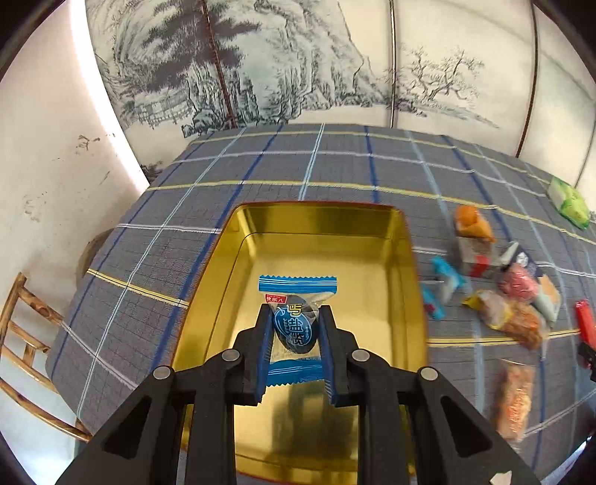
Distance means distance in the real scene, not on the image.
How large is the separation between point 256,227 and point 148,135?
0.78 meters

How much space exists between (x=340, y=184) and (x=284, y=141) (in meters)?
0.20

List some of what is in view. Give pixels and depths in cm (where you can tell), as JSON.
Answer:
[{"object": "small blue-and-clear candy packet", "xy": [296, 295]}, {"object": "wooden chair", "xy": [26, 336]}, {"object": "orange packet", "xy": [471, 220], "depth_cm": 20.7}, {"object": "blue candy", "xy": [444, 276], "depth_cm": 18.6}, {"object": "open tin", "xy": [320, 246], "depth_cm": 25.4}]

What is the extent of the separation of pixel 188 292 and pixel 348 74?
652 millimetres

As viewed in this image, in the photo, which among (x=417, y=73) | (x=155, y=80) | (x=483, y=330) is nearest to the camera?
(x=483, y=330)

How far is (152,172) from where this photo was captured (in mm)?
804

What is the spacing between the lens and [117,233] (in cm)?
33.0

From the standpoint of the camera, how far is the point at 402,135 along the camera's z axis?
1.441 feet

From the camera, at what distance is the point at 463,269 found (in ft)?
0.66

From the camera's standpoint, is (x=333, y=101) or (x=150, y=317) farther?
(x=333, y=101)

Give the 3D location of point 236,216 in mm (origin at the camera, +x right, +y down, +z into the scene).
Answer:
(-64, -40, 237)

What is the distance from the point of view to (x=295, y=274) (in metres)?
0.24

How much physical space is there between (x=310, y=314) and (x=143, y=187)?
3.623 ft

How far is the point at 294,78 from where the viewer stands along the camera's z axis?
51.1 centimetres

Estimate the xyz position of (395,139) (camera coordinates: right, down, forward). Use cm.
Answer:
(21.7, -25.2, 42.7)

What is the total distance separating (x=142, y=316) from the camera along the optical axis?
21.8 centimetres

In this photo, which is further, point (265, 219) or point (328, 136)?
point (328, 136)

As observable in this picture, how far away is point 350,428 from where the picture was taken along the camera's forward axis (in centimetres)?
13.7
